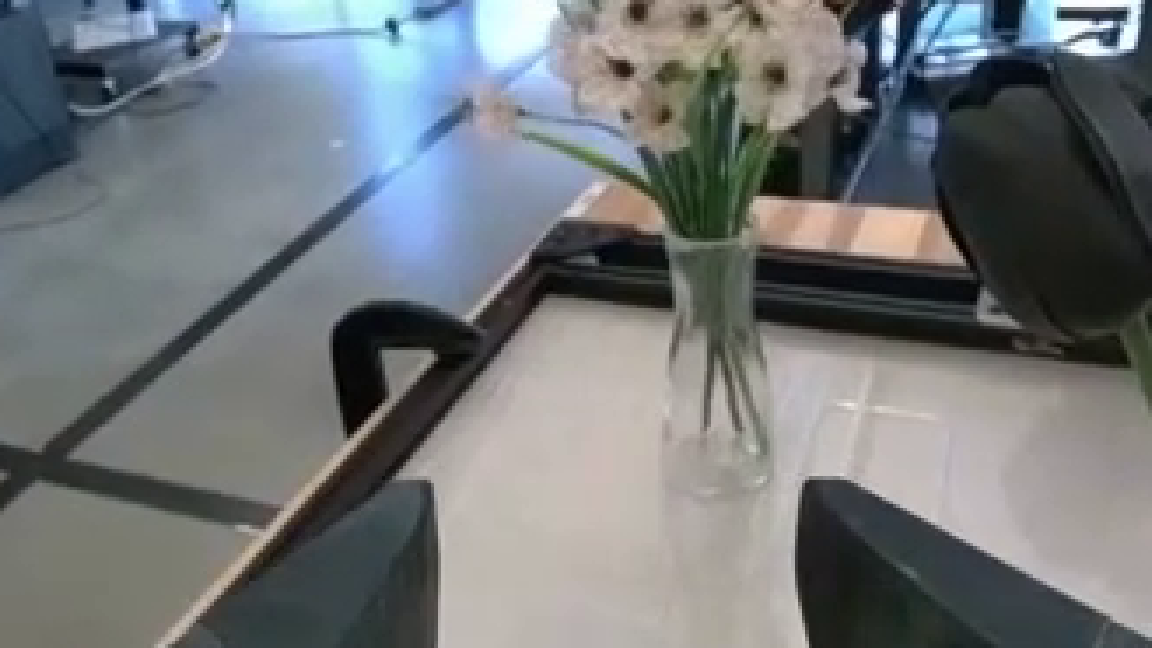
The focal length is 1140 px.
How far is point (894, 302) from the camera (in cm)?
70.4
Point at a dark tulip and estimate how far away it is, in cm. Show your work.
Location: (1066, 190)
Endpoints: (975, 74), (1139, 309)
Apparent size = √((1139 − 975)² + (309 − 74)²) = 287 px
Real size ≈ 4.6 cm
Depth = focal length × real size / apparent size = 1140 × 4.6 / 287 = 18.3 cm
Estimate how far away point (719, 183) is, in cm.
47.5
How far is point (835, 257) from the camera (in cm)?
76.1
